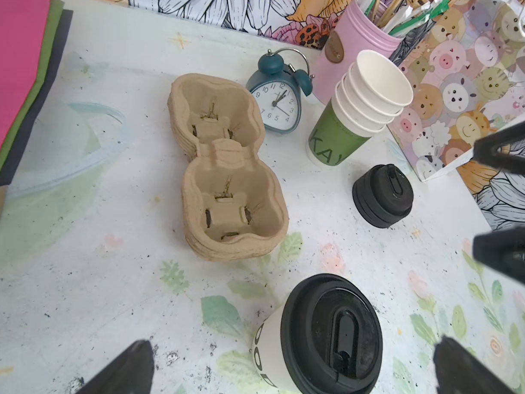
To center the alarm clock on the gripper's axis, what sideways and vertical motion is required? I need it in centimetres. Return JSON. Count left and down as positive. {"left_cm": 2.2, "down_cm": -3.2}
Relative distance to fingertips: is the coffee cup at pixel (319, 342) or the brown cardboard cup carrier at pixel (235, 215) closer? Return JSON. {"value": "coffee cup"}
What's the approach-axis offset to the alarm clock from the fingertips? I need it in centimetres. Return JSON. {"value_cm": 36.0}
